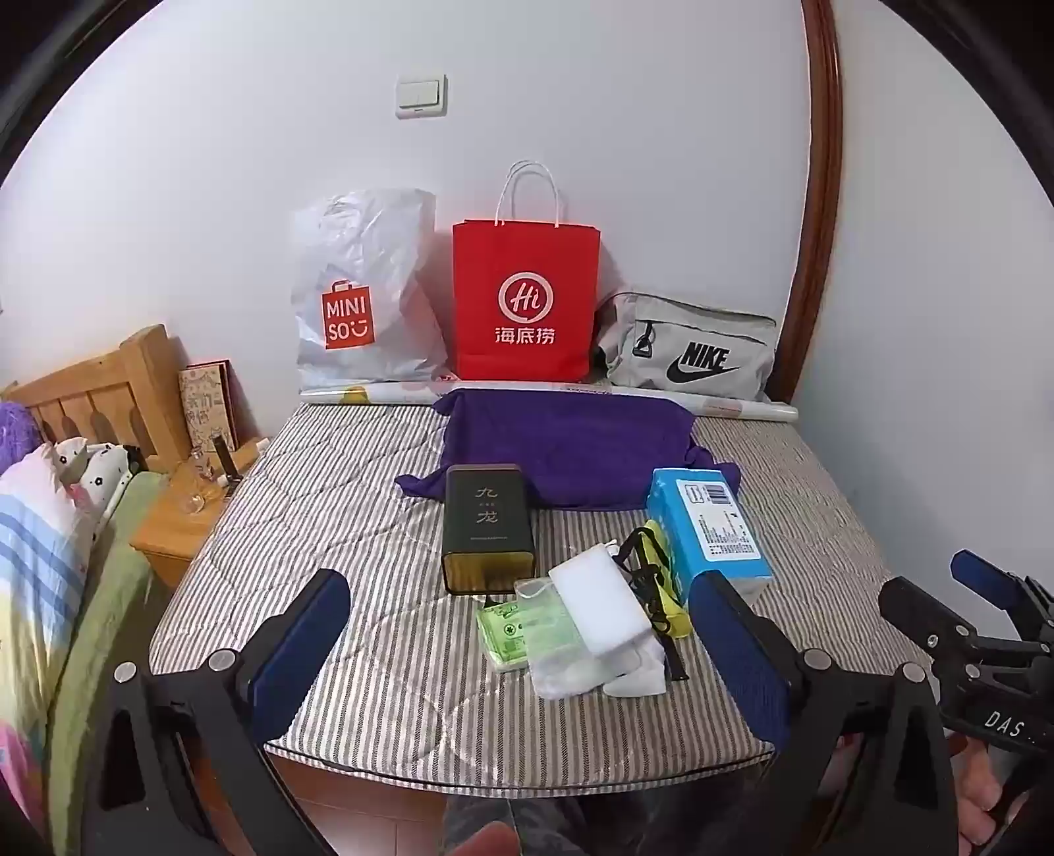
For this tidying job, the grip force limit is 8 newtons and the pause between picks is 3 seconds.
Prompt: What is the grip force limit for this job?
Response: 8 newtons

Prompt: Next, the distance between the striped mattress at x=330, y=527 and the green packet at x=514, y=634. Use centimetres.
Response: 24.7

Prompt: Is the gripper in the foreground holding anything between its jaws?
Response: No, its jaws are open and it isn't holding anything.

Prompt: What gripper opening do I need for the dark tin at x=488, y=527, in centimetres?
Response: 7.9

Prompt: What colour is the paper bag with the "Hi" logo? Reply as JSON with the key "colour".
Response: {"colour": "red"}

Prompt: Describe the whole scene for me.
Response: A surface covered with a striped, quilted cover stands against a pale wall, with three bags lined up at the back and a cloth laid in front of them. Closer to the camera are a dark tin, a box with a label, and a small pile that includes a white block and a green packet. Part of a wooden bed and a small wooden stand are on the left, and open gripper jaws are in the foreground.

